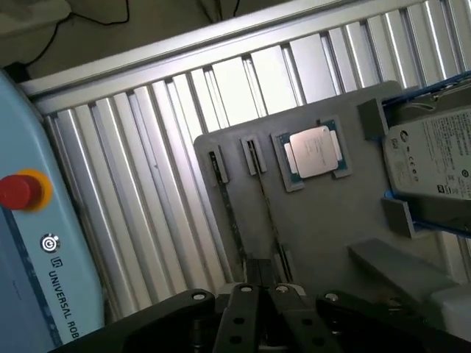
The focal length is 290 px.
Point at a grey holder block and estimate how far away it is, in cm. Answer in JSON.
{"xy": [375, 128], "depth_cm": 25.2}
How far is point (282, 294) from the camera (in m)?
0.105
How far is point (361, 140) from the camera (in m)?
0.277
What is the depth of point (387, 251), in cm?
24.4
